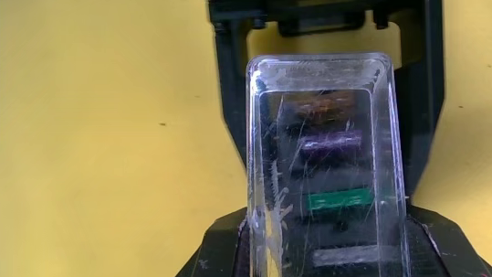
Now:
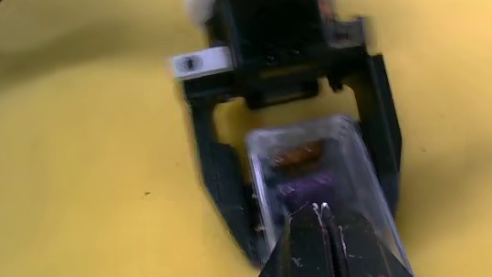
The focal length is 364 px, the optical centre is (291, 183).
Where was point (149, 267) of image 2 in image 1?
[172, 196]
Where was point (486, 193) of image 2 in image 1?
out of view
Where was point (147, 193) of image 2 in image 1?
[171, 120]
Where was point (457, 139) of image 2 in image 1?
out of view
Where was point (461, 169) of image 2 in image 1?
out of view
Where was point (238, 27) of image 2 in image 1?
out of view
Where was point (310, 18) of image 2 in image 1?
out of view
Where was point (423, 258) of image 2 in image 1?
hidden
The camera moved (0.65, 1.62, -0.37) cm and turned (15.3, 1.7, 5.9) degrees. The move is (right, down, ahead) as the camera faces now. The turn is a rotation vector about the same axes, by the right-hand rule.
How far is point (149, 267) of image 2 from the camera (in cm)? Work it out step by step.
Same point in image 1: (172, 196)
Lens distortion: small
With the camera's turn undone = (172, 196) rotated by (-15.3, -1.7, -5.9) degrees = (161, 311)
Shift in y = 311 - 267 = 44 px
Pixels from centre = 311 - 183 = 128 px
Depth = (focal length × move down - pixels from centre × move ahead) / shift = (364 × 1.62 - 128 × (-0.37)) / 44 = (589.68 - (-47.36)) / 44 = 637.04 / 44 = 14.5 cm
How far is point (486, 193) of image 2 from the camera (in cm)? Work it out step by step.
Same point in image 1: out of view, so can't triangulate
Depth by eye ≈ 15.4 cm
